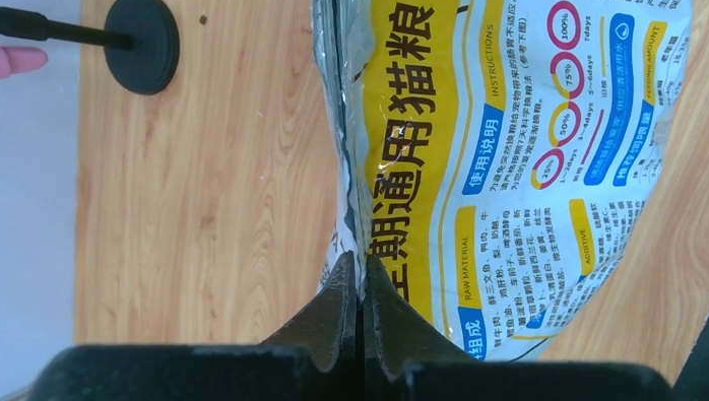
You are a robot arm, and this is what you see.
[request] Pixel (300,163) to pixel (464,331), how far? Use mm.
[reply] roughly 301mm
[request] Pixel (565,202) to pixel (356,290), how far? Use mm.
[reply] roughly 115mm
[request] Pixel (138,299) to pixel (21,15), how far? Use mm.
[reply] roughly 355mm
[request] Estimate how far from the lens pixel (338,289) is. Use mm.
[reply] roughly 111mm
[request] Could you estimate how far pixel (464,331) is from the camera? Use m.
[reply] roughly 0.163m
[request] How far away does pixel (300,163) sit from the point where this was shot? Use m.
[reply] roughly 0.436m
